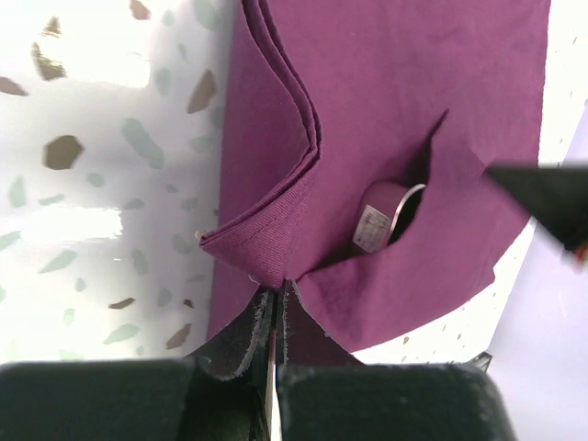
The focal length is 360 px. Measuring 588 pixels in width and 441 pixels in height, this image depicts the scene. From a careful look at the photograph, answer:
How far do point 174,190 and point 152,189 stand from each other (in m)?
0.013

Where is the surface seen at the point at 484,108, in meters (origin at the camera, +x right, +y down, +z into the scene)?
(0.225, -0.139, 0.432)

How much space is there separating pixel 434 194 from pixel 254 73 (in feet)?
0.721

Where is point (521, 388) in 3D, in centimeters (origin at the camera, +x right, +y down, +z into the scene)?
(52.2, 38.8, 83.5)

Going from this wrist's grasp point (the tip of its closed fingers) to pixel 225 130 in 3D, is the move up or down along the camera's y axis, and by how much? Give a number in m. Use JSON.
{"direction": "up", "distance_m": 0.080}

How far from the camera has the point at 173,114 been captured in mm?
201

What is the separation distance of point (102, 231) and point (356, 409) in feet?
0.662

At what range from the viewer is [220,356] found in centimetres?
7.3

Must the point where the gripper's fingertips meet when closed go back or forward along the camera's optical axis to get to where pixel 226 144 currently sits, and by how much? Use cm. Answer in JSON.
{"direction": "forward", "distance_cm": 6.6}

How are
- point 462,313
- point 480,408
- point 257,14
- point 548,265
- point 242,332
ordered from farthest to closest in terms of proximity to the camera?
1. point 548,265
2. point 462,313
3. point 257,14
4. point 242,332
5. point 480,408

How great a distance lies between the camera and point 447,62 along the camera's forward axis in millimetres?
347

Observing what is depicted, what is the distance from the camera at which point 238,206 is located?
21.3cm

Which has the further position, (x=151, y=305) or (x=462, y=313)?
(x=462, y=313)

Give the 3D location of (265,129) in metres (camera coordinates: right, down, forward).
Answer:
(-0.018, -0.048, 0.181)

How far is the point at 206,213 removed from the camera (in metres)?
0.235

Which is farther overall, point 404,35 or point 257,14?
point 404,35

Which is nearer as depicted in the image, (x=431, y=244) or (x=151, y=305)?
(x=151, y=305)

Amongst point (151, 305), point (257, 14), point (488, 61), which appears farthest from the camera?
point (488, 61)

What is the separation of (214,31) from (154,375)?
21.0 centimetres

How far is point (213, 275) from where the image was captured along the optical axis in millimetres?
256

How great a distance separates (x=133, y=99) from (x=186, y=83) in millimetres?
31

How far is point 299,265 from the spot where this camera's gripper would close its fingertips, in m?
0.162

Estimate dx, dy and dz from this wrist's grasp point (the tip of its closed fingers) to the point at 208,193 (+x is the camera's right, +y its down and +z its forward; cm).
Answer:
(-5.1, -4.4, 8.3)

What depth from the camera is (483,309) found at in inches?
28.49

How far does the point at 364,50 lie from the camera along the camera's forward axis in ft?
0.896

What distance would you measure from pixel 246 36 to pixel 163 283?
0.514ft

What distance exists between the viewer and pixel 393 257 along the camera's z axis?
0.319 metres
